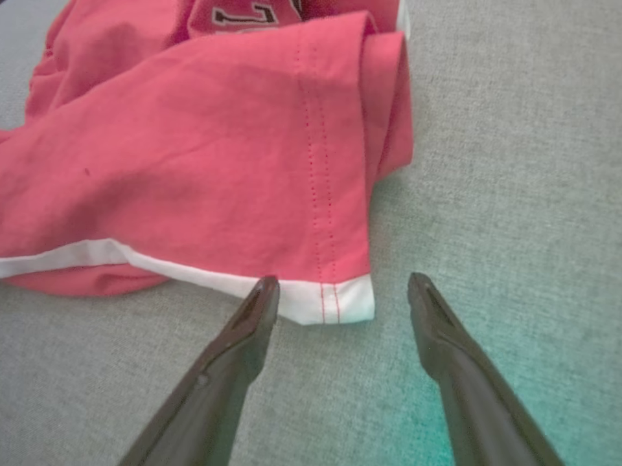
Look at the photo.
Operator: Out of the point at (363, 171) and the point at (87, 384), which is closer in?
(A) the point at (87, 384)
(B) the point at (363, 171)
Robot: B
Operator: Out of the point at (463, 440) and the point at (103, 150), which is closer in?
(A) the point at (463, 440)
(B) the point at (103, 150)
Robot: A
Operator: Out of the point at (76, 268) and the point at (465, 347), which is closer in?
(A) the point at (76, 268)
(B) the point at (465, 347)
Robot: B
